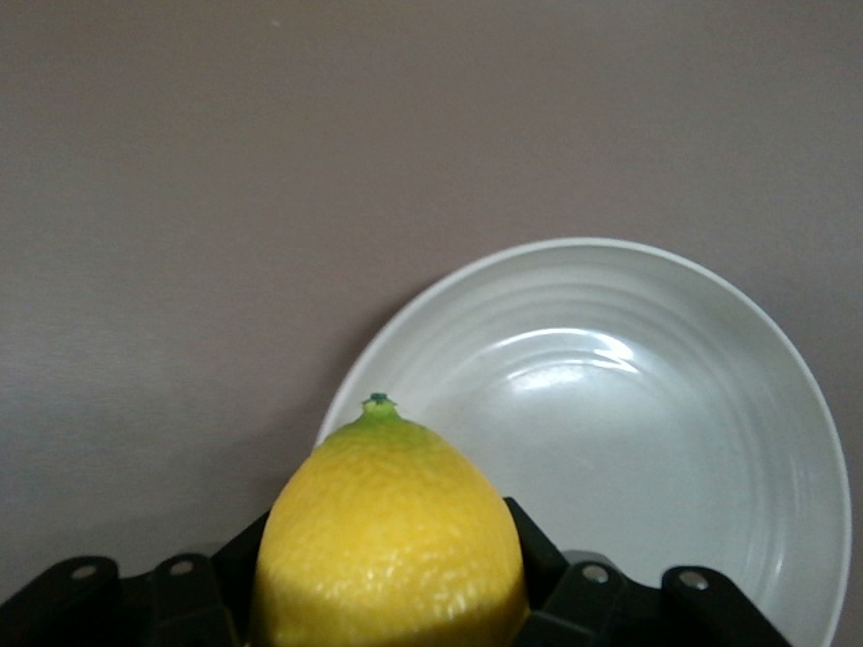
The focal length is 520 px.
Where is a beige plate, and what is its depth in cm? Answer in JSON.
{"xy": [701, 446], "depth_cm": 19.9}
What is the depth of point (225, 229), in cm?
18.8
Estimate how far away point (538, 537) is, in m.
0.126
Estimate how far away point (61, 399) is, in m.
0.175
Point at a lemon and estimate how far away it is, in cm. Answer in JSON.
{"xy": [389, 541], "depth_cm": 9.7}
